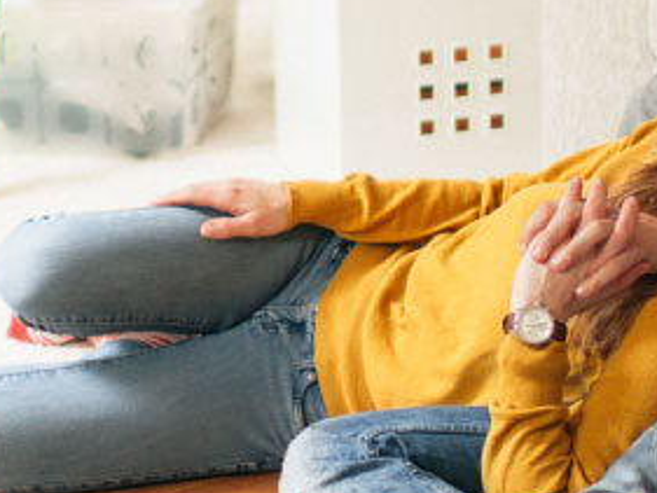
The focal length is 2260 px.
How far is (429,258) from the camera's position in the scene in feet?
7.04

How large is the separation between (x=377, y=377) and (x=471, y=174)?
120cm

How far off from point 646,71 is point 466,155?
0.71 metres

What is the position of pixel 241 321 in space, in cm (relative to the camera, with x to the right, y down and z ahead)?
(-9, 7, 226)

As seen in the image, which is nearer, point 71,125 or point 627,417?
point 627,417

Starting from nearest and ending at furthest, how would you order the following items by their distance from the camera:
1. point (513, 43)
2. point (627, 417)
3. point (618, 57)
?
point (627, 417)
point (618, 57)
point (513, 43)

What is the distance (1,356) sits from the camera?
8.87ft

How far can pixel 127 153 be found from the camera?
361 cm

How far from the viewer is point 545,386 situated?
1.88m

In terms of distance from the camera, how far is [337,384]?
217cm

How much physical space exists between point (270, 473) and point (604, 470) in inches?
21.5

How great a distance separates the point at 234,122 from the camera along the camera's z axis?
3.80 meters

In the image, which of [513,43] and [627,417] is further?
[513,43]

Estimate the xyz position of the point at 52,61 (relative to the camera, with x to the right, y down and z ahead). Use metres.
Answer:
(-0.44, -0.29, 3.58)

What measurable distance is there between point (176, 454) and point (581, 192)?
57cm

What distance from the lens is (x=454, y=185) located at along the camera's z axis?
7.36 ft

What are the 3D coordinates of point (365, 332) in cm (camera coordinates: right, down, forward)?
(3, 8, 214)

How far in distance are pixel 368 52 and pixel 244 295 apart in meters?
1.06

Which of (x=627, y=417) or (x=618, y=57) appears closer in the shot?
(x=627, y=417)

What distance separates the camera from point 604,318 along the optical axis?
6.42 ft

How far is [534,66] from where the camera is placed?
3273mm

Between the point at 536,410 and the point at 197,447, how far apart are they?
0.50 m

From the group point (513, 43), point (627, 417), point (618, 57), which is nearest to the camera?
point (627, 417)
